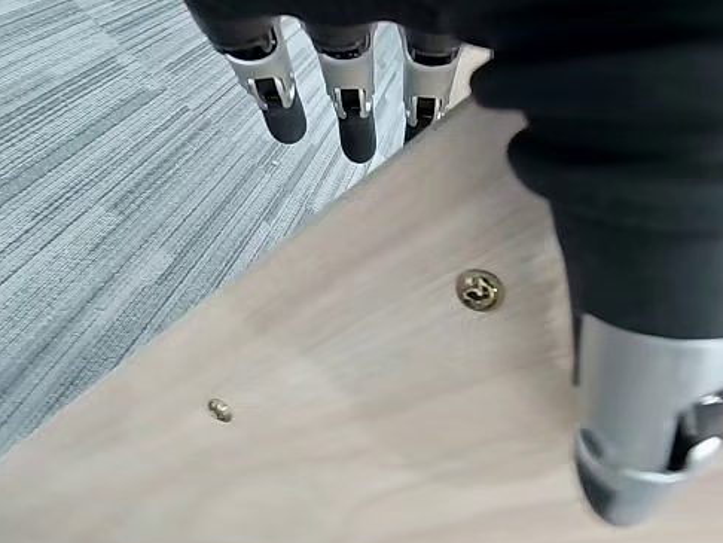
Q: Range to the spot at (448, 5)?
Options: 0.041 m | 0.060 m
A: 0.060 m
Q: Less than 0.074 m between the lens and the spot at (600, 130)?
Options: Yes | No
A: Yes
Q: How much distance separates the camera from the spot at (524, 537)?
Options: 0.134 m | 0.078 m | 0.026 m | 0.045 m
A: 0.134 m
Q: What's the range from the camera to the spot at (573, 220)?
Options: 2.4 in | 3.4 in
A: 2.4 in
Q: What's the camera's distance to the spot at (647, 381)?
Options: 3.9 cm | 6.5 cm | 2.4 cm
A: 6.5 cm
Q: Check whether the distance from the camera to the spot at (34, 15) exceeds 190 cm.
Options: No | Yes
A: No
